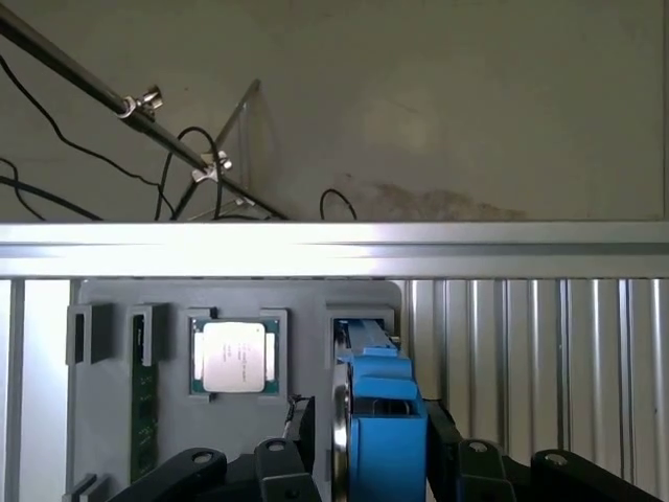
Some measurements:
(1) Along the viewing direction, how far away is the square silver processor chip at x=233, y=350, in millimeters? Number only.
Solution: 248
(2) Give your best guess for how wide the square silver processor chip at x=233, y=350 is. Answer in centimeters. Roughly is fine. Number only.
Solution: 5
